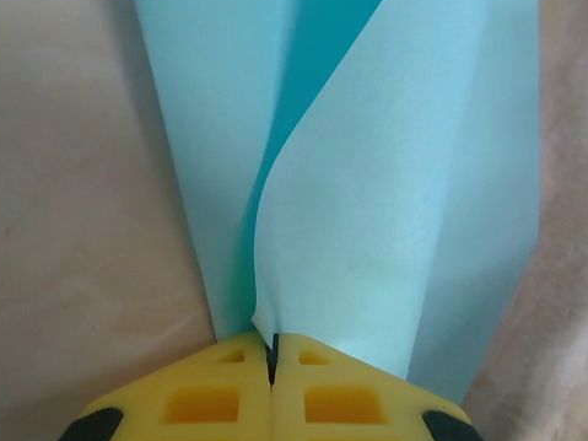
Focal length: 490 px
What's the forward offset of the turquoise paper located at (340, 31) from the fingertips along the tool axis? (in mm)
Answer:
20
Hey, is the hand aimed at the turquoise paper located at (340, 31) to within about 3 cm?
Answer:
Nope.
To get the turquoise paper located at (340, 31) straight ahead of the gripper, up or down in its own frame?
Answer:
up
